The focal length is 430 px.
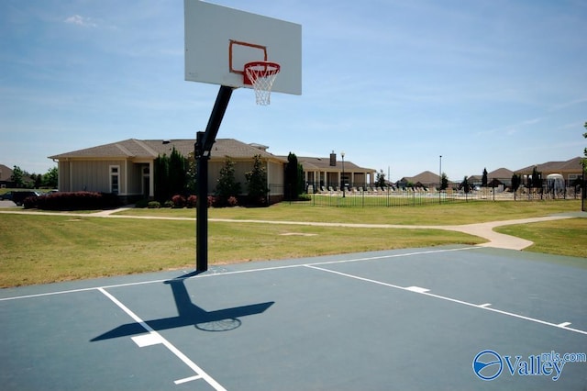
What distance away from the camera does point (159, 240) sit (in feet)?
55.8

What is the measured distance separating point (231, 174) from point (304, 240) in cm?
2001

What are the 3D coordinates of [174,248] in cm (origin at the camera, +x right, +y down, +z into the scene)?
(-417, 185, 1505)

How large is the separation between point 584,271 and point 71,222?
77.0 ft

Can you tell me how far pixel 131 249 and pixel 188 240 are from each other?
274cm

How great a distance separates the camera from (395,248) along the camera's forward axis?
15.2 meters

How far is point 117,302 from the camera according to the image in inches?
310

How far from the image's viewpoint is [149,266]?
11.4 m

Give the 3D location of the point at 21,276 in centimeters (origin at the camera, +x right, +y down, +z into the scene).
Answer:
(-633, 189, 998)

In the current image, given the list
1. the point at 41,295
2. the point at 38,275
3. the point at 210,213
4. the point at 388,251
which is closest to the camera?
the point at 41,295

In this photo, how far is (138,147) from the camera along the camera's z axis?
128ft

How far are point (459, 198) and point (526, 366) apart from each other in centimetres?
4090

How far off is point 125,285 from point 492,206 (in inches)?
1324

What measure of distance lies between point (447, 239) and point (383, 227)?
5307 millimetres

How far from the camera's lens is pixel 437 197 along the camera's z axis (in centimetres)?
4569

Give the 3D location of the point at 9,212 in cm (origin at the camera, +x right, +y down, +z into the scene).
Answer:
(-2006, 120, 3030)

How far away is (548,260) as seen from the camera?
42.7 ft

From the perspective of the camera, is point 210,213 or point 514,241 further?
point 210,213

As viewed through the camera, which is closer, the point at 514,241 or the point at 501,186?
the point at 514,241

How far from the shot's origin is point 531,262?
12.5m

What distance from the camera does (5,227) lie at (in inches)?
831

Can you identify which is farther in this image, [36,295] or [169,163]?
[169,163]

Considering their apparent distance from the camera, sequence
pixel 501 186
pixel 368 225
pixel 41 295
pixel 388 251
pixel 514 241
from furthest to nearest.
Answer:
pixel 501 186 → pixel 368 225 → pixel 514 241 → pixel 388 251 → pixel 41 295
